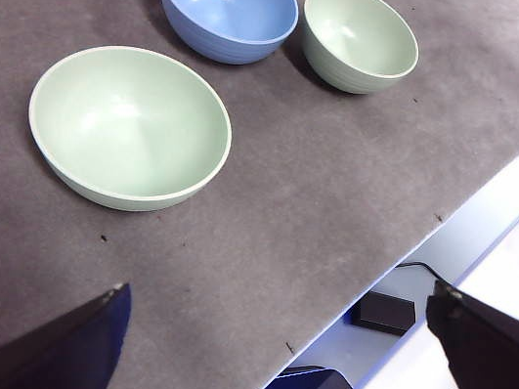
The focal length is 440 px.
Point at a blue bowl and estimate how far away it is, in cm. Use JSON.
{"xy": [234, 17], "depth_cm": 49.0}
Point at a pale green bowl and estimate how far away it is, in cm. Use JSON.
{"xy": [128, 123], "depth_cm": 37.1}
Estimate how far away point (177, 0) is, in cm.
45.2
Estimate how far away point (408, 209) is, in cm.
44.9
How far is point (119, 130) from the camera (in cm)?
36.5
